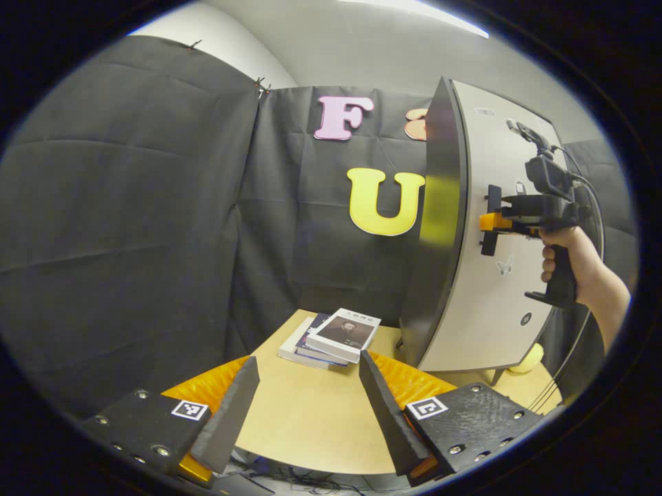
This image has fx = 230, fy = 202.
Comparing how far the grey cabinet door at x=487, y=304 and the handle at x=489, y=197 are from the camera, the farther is the grey cabinet door.
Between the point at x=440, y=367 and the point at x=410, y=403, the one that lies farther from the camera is the point at x=440, y=367.
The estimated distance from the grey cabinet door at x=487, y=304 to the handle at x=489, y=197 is 25.8 cm.
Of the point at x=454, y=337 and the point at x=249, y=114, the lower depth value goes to the point at x=454, y=337.
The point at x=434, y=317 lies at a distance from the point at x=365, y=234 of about 59.3 cm.
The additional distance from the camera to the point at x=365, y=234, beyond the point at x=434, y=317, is 53.9 cm.
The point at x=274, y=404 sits 41.6 cm from the camera.
